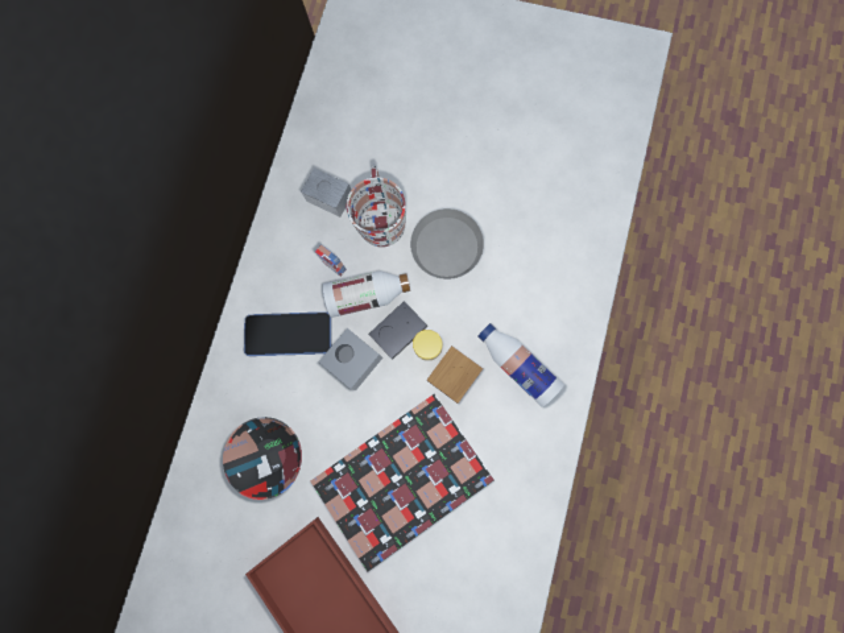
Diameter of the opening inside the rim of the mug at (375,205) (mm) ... 84
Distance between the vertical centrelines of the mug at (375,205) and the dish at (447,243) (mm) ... 115
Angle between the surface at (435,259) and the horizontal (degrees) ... 0
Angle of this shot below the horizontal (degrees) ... 80
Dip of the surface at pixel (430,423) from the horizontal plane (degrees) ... 0
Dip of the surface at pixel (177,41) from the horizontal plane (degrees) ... 90
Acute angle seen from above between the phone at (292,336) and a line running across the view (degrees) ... 2
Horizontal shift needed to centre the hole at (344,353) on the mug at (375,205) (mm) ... 228
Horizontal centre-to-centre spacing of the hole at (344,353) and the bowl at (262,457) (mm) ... 200
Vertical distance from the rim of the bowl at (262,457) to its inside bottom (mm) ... 32
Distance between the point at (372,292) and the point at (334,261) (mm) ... 75
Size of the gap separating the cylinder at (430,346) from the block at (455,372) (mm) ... 8
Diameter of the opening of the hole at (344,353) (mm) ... 29
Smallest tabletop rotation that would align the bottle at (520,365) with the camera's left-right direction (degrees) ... 45
